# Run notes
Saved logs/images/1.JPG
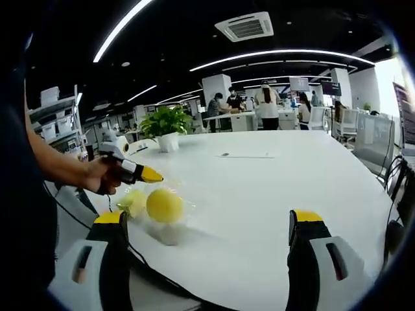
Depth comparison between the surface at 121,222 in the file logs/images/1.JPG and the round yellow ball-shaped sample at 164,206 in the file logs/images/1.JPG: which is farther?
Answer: the round yellow ball-shaped sample at 164,206 in the file logs/images/1.JPG
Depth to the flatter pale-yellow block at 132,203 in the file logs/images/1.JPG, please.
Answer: approximately 331 millimeters
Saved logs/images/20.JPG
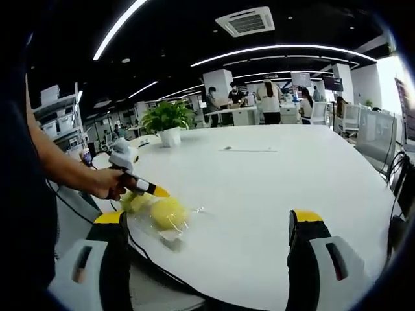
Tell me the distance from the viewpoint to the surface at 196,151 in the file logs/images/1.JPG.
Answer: approximately 856 millimeters
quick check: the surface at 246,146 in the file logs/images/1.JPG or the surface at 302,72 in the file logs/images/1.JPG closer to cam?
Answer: the surface at 246,146 in the file logs/images/1.JPG
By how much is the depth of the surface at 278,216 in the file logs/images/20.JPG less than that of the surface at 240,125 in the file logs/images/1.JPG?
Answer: 2996 millimeters
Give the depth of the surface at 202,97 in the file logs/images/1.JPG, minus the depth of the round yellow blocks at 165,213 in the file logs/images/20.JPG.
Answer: 5309 millimeters
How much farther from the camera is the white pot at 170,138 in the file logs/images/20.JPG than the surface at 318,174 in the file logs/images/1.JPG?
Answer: 564 millimeters
